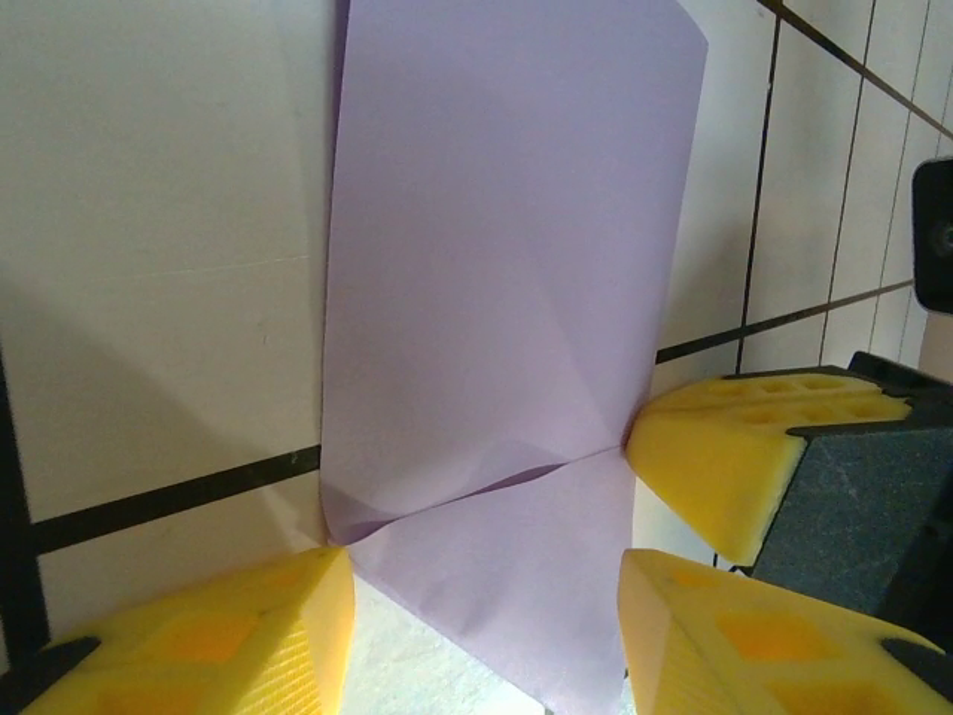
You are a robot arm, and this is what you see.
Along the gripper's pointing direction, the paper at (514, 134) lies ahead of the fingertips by 46 mm.
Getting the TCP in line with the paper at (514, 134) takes 6 mm right and 62 mm up.
